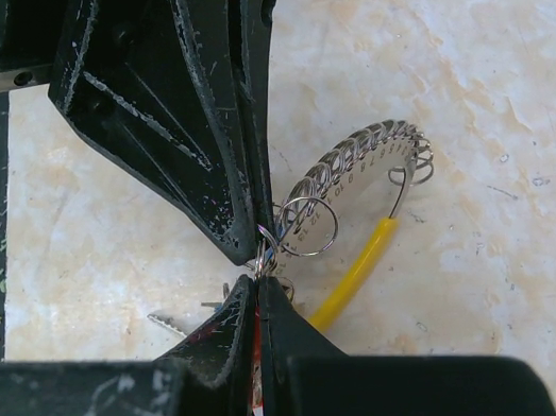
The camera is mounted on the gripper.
(1) what depth is the surface at x=495, y=139 at
Solution: Around 0.257 m
(2) Estimate how far from the lens the surface at x=456, y=183 is.
Solution: Around 0.247 m
(3) Taking depth into account, what's the distance between the surface at x=388, y=39 and the surface at x=495, y=139?
Solution: Around 0.092 m
(4) Seen from the camera, which is farther off, the surface at x=322, y=386 or the surface at x=346, y=127?
Solution: The surface at x=346, y=127
